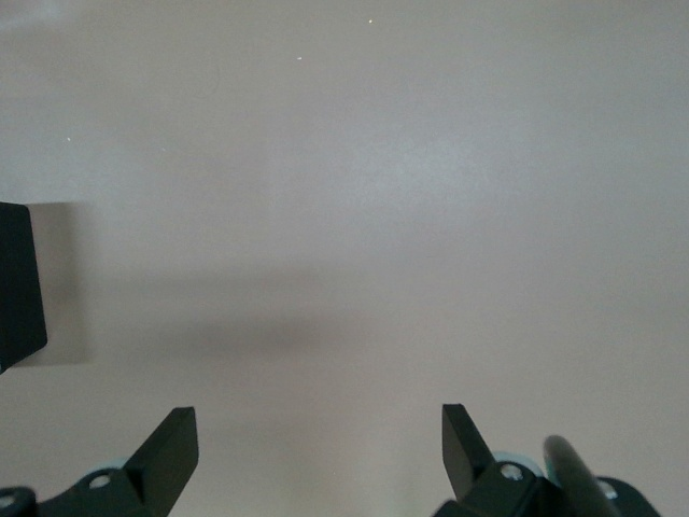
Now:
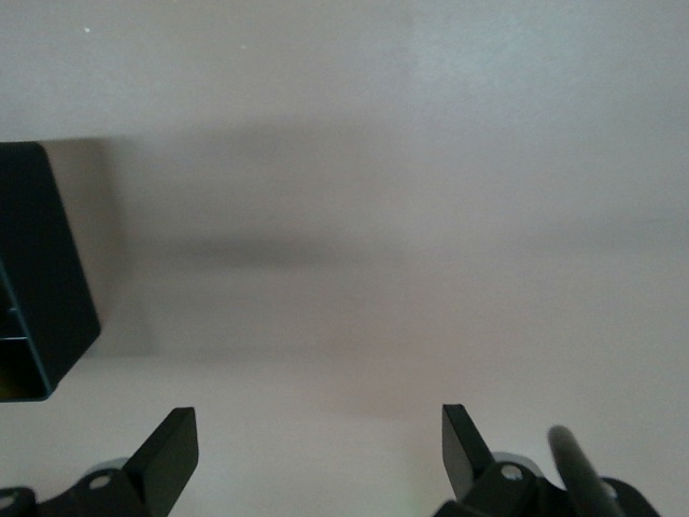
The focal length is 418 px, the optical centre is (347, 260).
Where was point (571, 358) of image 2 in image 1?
[394, 358]
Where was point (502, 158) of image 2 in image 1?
[325, 215]
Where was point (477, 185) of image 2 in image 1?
[311, 232]
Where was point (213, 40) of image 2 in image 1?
[146, 145]
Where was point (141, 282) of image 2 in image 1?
[82, 304]
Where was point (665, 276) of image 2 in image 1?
[446, 293]
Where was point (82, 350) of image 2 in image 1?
[29, 351]
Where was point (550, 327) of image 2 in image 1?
[375, 334]
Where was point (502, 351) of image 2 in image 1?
[343, 354]
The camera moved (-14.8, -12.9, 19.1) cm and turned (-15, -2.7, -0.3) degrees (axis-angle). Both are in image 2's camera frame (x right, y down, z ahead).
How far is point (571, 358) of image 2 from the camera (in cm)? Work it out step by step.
Match in image 1: (394, 358)
Lens distortion: small
Corrected for the turn = (394, 358) rotated by (15, 2.7, 0.3) degrees = (412, 247)
Shift in x = 412 - 571 = -159 px
Pixels from centre = 412 - 347 = 65 px
Depth = (focal length * move right - pixels from centre * move ahead) / shift = (418 * (-14.8) - 65 * 19.1) / (-159) = (-6186.4 - 1241.5) / (-159) = -7427.9 / (-159) = 46.7 cm
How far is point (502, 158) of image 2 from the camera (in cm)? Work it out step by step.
Match in image 1: (325, 215)
Lens distortion: small
Corrected for the turn = (325, 215) rotated by (15, 2.7, 0.3) degrees = (345, 98)
Shift in x = 345 - 502 = -157 px
Pixels from centre = 345 - 347 = -2 px
Depth = (focal length * move right - pixels from centre * move ahead) / shift = (418 * (-14.8) - (-2) * 19.1) / (-157) = (-6186.4 - (-38.2)) / (-157) = -6148.2 / (-157) = 39.2 cm
